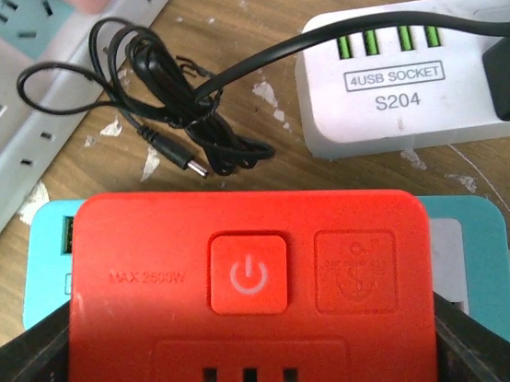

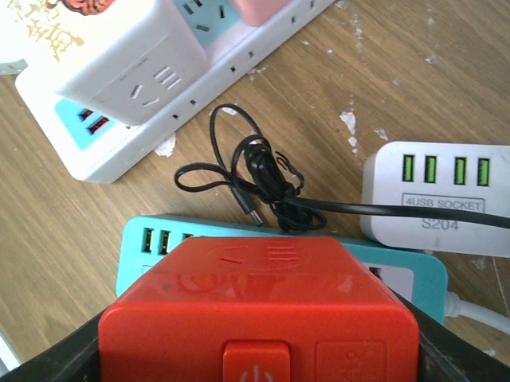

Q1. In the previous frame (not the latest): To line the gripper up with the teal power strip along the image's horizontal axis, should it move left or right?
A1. right

